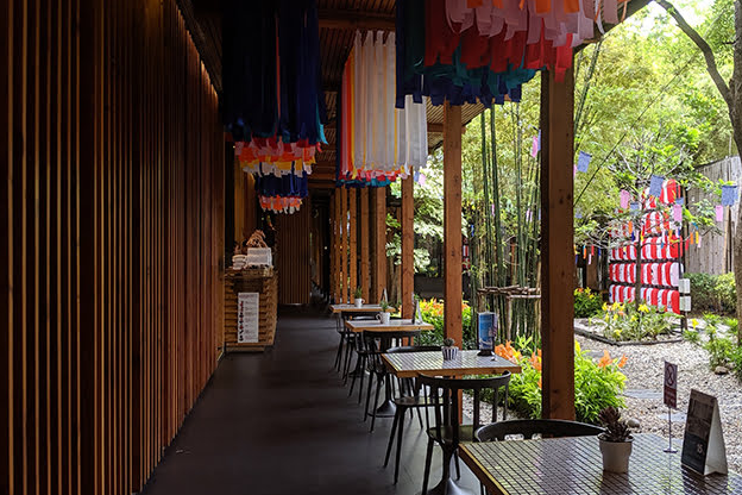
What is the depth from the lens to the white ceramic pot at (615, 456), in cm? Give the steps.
Opposite edges: (616, 441), (616, 473)
Actual size parallel to the image plane ~ 9.6 cm
Apparent size = 473 - 441 = 32 px
Focal length ~ 730 px
Distance from the camera = focal length * actual size / apparent size = 730 * 9.6 / 32 = 219.0 cm
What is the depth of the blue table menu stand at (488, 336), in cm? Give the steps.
Opposite edges: (487, 311), (487, 356)
Actual size parallel to the image plane ~ 27.9 cm
Apparent size = 356 - 311 = 45 px
Distance from the camera = focal length * actual size / apparent size = 730 * 27.9 / 45 = 452.6 cm
